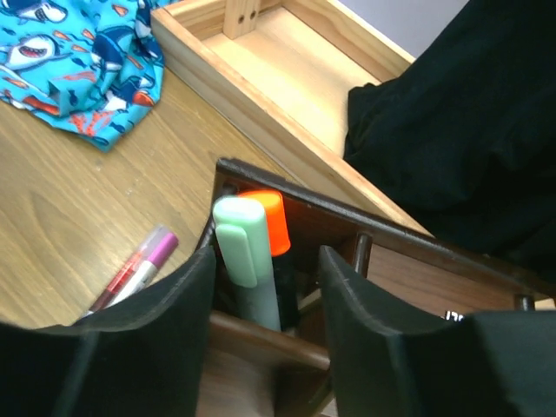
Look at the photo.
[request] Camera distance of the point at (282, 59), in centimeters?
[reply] 44.1
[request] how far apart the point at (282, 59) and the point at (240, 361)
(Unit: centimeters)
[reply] 37.0
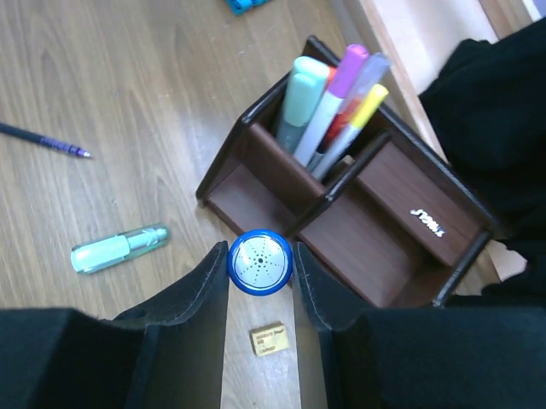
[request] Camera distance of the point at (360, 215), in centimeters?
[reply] 27.1
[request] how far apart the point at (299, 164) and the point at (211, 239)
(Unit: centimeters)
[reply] 14.3
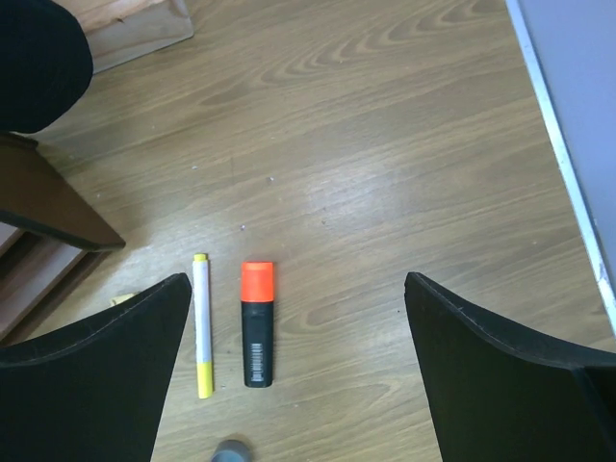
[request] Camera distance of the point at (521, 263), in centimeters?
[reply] 32.4
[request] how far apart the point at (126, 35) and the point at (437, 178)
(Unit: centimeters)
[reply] 28.5
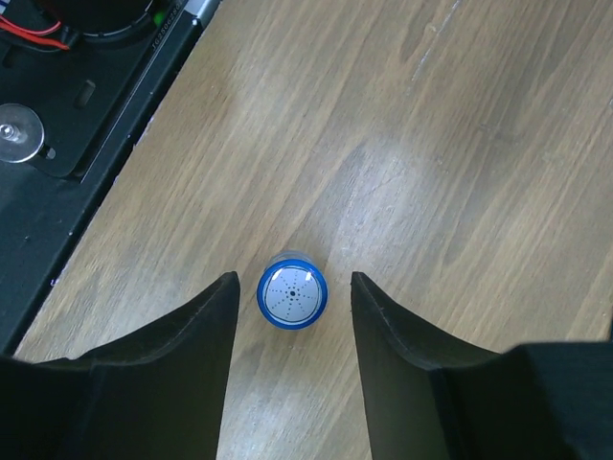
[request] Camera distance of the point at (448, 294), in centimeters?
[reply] 20.8
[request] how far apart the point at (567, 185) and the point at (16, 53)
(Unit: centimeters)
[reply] 30.4
